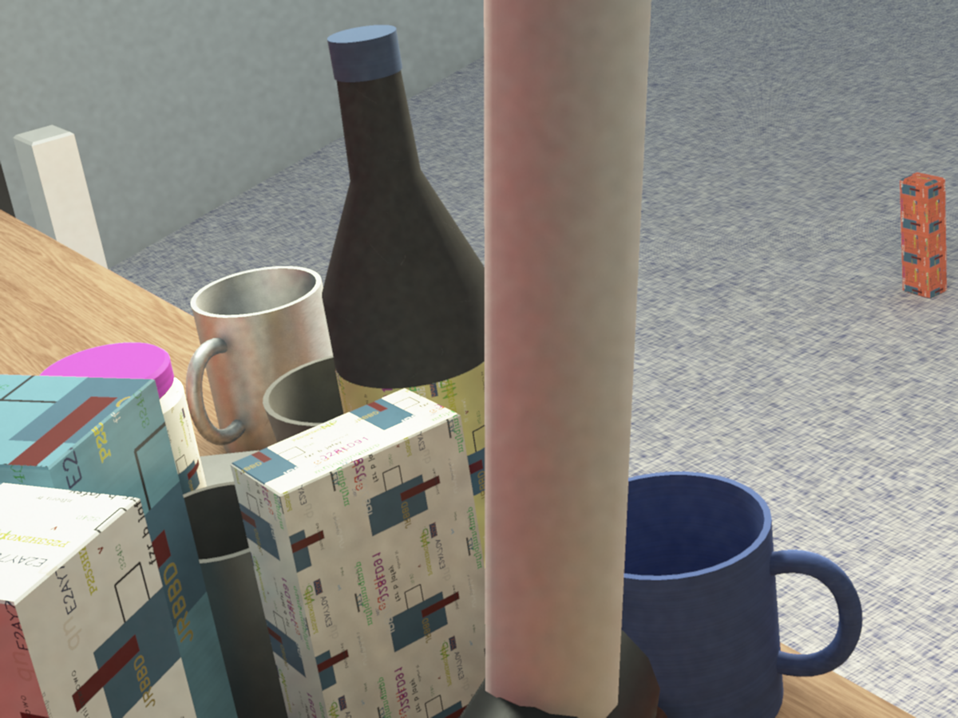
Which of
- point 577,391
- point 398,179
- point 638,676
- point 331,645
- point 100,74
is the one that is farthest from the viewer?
point 100,74

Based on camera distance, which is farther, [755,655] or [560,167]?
[755,655]

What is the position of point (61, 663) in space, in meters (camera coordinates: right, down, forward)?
(-0.122, 0.089, 0.451)

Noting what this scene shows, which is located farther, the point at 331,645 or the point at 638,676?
the point at 331,645

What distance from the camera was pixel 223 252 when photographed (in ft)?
13.286

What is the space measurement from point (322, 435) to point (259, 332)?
12.67 inches

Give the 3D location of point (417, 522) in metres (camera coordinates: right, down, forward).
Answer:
(-0.025, 0.067, 0.631)

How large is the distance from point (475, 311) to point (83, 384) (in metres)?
0.185

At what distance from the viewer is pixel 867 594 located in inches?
88.04

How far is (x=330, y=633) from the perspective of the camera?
618 millimetres

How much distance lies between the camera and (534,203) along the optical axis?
39.2 centimetres

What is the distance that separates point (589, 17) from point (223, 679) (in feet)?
1.197

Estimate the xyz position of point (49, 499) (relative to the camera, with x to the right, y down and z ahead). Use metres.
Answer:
(-0.136, 0.044, 0.487)

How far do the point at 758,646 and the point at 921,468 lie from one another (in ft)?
6.509

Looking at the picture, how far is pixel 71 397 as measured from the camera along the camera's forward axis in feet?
1.888

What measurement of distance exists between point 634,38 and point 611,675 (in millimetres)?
198

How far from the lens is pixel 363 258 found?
0.676m

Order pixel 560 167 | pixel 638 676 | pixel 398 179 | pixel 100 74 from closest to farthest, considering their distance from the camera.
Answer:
pixel 560 167 → pixel 638 676 → pixel 398 179 → pixel 100 74

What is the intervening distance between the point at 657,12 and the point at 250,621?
556.4cm

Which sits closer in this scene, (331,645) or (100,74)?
(331,645)

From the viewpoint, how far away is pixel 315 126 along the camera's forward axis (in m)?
4.815

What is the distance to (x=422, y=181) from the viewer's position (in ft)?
2.237

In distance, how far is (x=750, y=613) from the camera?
0.645 metres
